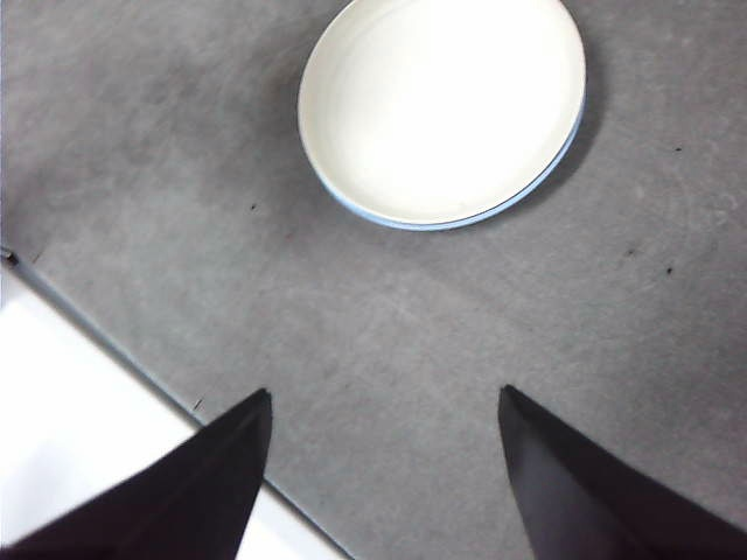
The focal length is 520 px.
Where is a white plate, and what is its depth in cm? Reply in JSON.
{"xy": [439, 105], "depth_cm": 39.2}
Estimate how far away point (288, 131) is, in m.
0.436
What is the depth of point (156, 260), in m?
0.431
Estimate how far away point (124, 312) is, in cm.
42.4
